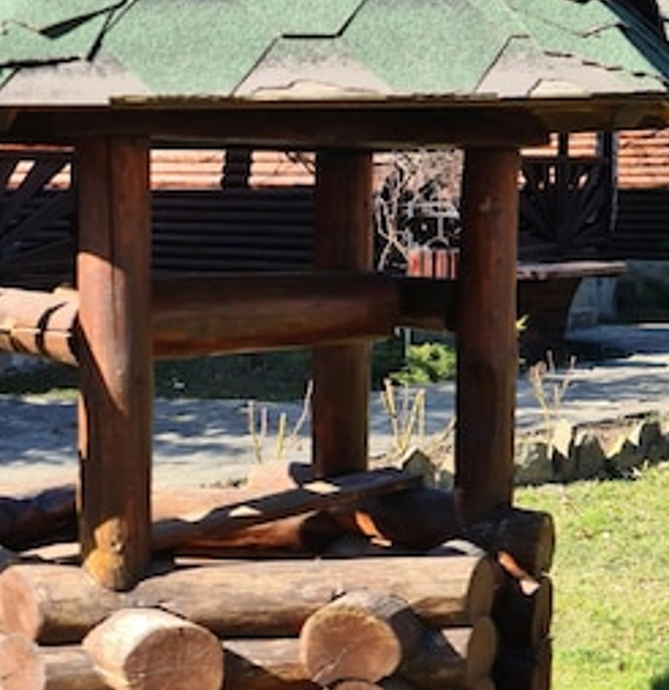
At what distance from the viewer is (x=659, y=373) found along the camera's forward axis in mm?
11851

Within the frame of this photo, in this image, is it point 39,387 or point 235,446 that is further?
point 39,387

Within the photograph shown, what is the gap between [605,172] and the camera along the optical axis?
17.0m

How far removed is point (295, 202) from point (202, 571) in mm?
13291

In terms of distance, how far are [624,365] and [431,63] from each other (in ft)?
32.8

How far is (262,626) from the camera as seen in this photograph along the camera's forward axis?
3.08 metres

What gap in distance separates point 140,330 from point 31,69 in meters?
0.65

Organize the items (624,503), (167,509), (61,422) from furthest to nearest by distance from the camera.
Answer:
1. (61,422)
2. (624,503)
3. (167,509)

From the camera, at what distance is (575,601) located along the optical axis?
5967 mm

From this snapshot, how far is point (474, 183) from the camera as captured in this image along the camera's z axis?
347cm

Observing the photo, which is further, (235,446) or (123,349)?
(235,446)

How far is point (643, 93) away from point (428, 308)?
3.10 feet

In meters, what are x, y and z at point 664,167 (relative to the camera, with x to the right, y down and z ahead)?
(5.05, -2.75, 22.28)

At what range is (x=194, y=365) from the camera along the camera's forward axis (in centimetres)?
1252

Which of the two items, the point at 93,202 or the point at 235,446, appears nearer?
the point at 93,202

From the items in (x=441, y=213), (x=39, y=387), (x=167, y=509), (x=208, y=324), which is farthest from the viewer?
(x=441, y=213)

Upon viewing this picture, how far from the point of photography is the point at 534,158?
52.8 ft

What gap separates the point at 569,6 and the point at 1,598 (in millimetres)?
1764

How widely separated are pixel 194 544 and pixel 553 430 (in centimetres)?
497

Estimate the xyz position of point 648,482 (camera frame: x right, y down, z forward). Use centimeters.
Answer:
(174, 75, 822)

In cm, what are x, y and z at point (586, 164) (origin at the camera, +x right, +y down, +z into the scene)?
(288, -209, 1663)

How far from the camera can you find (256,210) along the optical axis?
16.6 m

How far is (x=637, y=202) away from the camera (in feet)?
73.2
